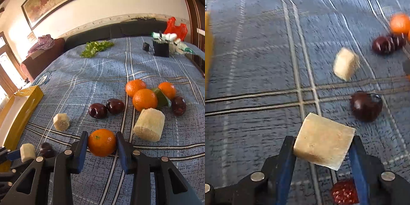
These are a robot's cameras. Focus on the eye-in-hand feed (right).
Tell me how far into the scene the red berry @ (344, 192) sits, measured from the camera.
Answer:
~4 inches
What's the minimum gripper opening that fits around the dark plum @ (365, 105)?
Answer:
~1 inch
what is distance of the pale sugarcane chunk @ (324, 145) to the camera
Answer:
~4 inches
